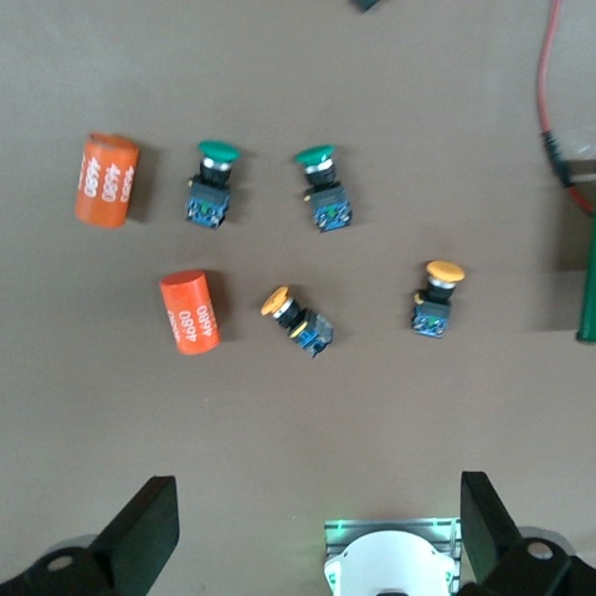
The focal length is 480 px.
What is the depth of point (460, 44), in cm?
43.3
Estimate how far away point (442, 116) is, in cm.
45.8
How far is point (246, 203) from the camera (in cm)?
49.6
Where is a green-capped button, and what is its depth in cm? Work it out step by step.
Position in the image: (314, 155)
Edge pixels: (298, 161), (334, 149)
Size in the image = √((334 − 298)² + (161 − 149)²) = 38 px
Real size ≈ 3.6 cm
Distance from the camera = focal length × real size ÷ size in the image = 480 × 3.6 ÷ 38 = 45.5 cm
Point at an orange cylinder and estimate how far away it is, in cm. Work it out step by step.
Position in the image: (109, 160)
Edge pixels: (97, 224), (114, 135)
Size in the image = √((114 − 97)² + (224 − 135)²) = 91 px
Real size ≈ 8.7 cm
Distance from the camera = focal length × real size ÷ size in the image = 480 × 8.7 ÷ 91 = 45.9 cm
